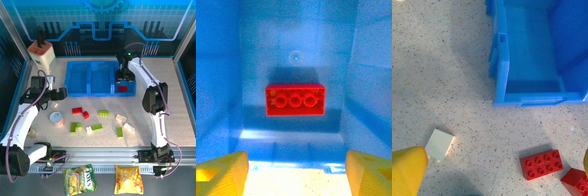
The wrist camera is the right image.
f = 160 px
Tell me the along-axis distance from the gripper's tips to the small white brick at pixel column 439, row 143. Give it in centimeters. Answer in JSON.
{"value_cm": 10.8}
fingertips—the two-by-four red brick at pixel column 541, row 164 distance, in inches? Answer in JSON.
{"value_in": 7.2}
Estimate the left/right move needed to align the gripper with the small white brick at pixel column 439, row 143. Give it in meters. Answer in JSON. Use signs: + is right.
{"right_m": -0.096}
